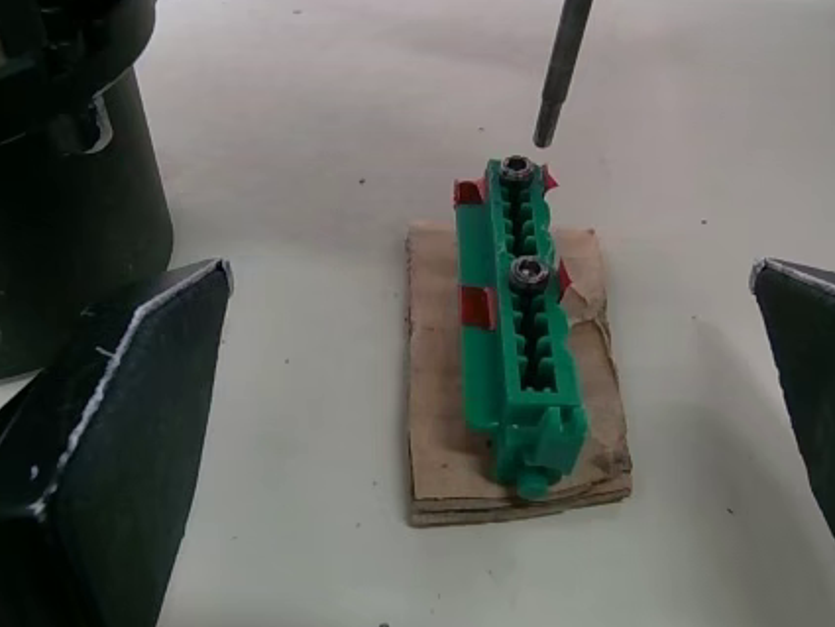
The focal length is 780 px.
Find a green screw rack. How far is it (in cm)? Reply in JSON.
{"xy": [519, 378], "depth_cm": 9.2}
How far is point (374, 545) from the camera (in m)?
0.088
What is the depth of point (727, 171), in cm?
14.2
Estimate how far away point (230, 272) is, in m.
0.105
